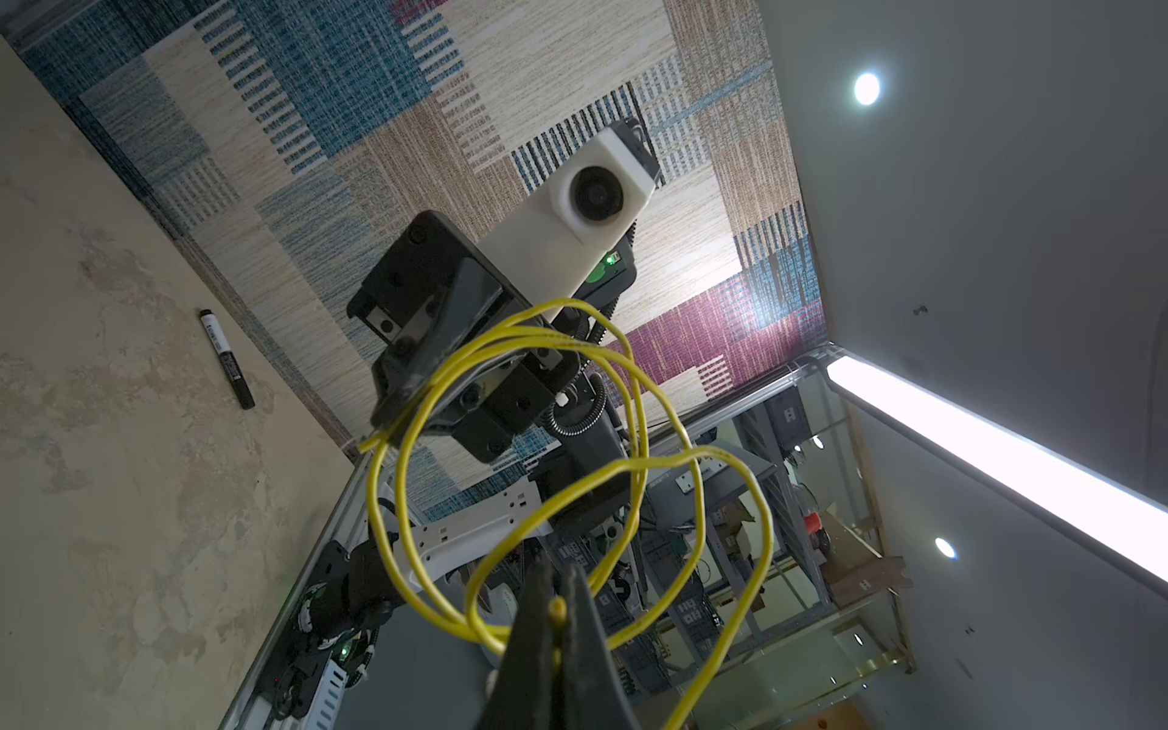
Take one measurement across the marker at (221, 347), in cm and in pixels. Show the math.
True span ≈ 14.8 cm
Edges: (203, 309), (250, 408)
Span in the image = sqrt((250 - 203)^2 + (408 - 309)^2) = 110 px
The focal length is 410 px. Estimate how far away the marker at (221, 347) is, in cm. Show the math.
Depth = focal length * true span / span in the image = 410 * 14.8 / 110 = 55.2 cm
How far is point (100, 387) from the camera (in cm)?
43.1
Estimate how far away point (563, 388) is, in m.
0.209
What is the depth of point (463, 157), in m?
0.656
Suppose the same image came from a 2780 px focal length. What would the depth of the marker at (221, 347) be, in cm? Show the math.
Depth = focal length * true span / span in the image = 2780 * 14.8 / 110 = 374.0 cm
